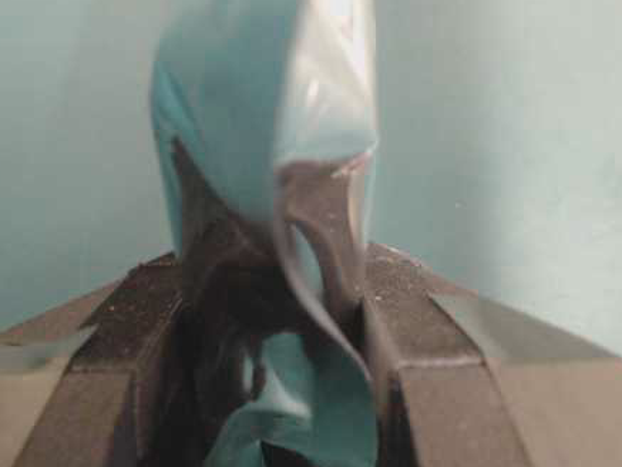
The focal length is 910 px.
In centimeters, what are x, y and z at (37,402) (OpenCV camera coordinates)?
(-2.5, 1.5, 8.3)

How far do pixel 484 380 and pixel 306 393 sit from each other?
47 millimetres

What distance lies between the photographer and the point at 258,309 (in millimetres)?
124

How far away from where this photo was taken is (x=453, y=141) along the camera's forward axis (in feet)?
0.606

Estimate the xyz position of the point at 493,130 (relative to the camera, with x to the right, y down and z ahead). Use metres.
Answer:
(0.038, -0.021, 0.187)

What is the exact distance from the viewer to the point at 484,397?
0.083m

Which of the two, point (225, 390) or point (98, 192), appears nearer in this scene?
point (225, 390)

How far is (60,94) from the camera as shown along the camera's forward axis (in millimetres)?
176

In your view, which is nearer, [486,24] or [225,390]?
[225,390]

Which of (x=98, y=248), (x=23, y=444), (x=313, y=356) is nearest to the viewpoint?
(x=23, y=444)

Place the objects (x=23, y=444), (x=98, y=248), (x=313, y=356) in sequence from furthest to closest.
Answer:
(x=98, y=248) > (x=313, y=356) > (x=23, y=444)

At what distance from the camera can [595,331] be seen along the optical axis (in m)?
0.169

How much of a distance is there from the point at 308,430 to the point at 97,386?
51 mm

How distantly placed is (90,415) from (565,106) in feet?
0.455

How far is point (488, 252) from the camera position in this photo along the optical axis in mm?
174

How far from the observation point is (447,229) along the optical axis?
0.175 metres

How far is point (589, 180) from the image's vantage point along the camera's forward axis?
183 millimetres

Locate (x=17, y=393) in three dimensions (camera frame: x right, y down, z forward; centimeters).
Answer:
(-2.7, 1.5, 8.3)

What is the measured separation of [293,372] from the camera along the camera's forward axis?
12.7cm

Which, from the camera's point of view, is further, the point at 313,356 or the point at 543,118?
the point at 543,118

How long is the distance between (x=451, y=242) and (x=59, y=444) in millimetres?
109

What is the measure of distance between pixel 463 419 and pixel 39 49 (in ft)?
0.435
